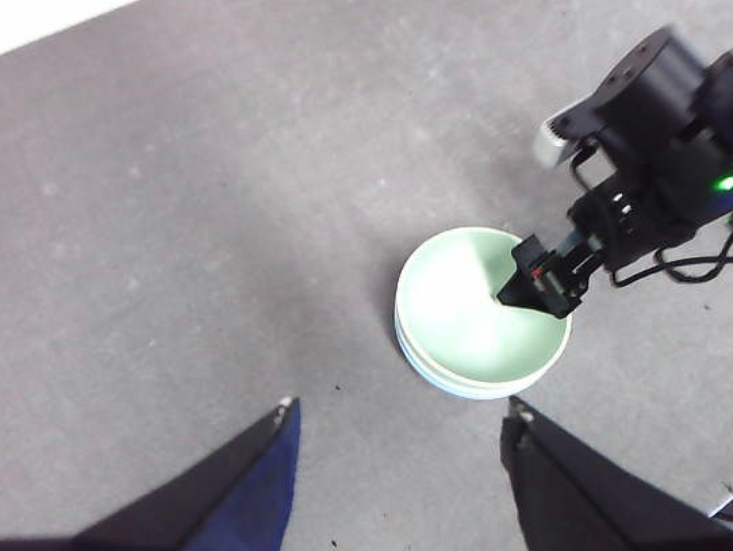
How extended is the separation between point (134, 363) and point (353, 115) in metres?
0.336

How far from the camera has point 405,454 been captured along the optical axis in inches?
19.56

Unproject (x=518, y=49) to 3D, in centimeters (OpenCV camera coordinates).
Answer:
(17.8, -26.3, 71.8)

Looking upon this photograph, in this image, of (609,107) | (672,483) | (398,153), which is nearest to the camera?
(609,107)

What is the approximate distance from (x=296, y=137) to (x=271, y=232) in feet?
0.389

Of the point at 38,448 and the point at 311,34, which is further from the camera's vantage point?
the point at 311,34

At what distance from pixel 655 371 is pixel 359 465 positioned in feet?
0.898

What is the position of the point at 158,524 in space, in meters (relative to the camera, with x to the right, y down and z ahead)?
(-0.027, 0.032, 0.081)

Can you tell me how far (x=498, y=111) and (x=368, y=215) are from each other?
198 millimetres

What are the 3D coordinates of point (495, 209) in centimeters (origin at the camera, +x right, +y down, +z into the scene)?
(13.0, -6.7, 61.3)

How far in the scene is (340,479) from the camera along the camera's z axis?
0.488m

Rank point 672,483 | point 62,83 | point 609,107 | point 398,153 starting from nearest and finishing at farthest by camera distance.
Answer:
point 609,107
point 672,483
point 398,153
point 62,83

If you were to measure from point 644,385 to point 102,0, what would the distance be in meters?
0.711

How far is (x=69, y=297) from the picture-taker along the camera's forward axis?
568 millimetres

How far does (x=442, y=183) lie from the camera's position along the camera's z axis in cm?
62.8

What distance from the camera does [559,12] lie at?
29.44 inches

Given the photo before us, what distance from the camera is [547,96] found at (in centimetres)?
68.4

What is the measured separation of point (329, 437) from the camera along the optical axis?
50.4 cm

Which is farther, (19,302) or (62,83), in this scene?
(62,83)

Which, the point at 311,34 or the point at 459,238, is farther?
the point at 311,34

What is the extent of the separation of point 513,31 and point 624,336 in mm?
395

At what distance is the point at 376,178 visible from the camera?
632 mm

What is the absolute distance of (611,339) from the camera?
1.790 feet
